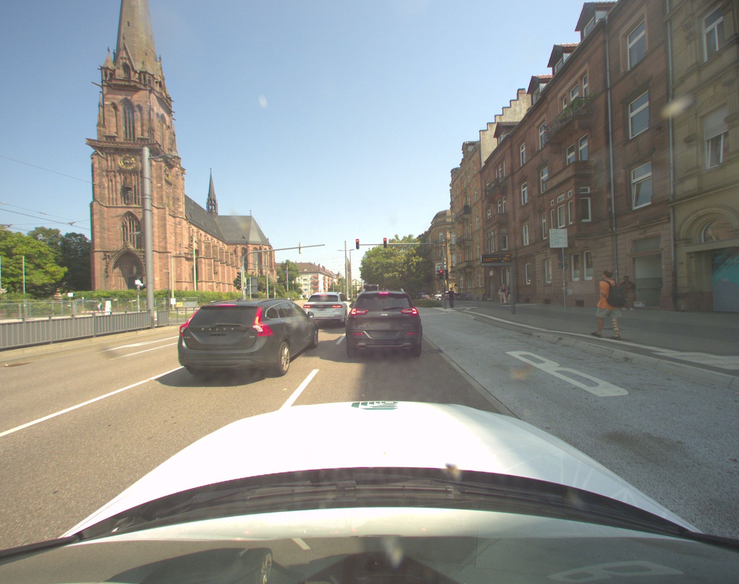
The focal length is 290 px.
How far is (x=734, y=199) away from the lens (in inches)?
413

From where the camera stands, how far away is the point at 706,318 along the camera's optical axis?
10050mm

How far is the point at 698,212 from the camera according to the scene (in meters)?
11.7

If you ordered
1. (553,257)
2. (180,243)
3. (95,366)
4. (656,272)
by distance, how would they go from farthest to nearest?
(180,243)
(553,257)
(656,272)
(95,366)

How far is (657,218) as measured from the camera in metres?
13.3

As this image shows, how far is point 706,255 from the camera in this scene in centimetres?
1202

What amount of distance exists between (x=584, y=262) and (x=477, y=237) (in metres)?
19.4

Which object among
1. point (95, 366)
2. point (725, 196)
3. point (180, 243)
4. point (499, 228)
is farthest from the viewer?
point (180, 243)

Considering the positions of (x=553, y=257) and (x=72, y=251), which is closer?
(x=553, y=257)

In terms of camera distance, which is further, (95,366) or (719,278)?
(719,278)

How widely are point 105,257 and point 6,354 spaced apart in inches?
2480

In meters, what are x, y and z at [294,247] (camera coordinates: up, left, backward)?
(3.60, 6.16, -23.54)

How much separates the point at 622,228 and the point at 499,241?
497 inches

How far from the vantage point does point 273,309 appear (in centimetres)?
547

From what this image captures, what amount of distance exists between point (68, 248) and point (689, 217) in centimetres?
9720

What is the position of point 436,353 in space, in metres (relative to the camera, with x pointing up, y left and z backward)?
(-1.43, -1.56, -6.67)

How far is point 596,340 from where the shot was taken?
267 inches

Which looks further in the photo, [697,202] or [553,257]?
[553,257]

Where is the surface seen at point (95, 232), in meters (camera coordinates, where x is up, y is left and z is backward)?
(11.29, 52.36, -55.13)

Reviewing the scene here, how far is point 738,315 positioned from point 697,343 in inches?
286

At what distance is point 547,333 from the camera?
8.15 meters

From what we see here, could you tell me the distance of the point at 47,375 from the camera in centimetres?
631

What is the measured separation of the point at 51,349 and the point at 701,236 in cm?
2494
